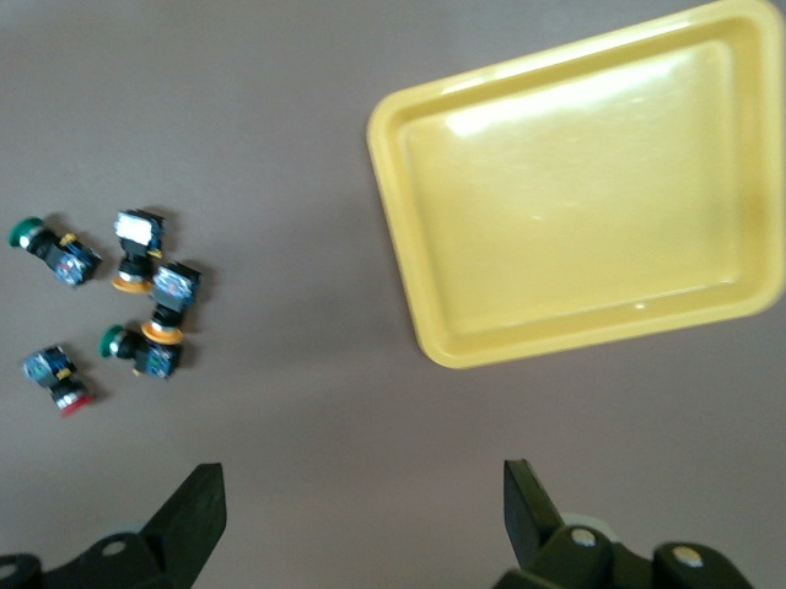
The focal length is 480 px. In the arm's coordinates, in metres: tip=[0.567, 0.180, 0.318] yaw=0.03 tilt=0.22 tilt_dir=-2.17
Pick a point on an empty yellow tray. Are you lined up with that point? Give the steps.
Empty yellow tray: pixel (590, 209)
Spot straight below the gripper: (423, 266)
Offset right in the image ≈ 0.154 m
Offset up in the image ≈ 0.053 m
Image right, in the arm's axes = (cos(yaw), sin(yaw)) = (cos(0.03), sin(0.03)) = (1.000, 0.030)
Image up, in the arm's axes = (-sin(yaw), cos(yaw)) = (-0.030, 1.000)
Move = offset right × image right + offset up × image up = 0.154 × (1.000, 0.030) + 0.053 × (-0.030, 1.000) = (0.152, 0.058) m
New position = tip + move = (0.567, 0.180) + (0.152, 0.058) = (0.719, 0.238) m
Length of the move = √(0.152² + 0.058²) = 0.163 m
Lined up (within 0.02 m)? 0.163 ≥ 0.02, so no
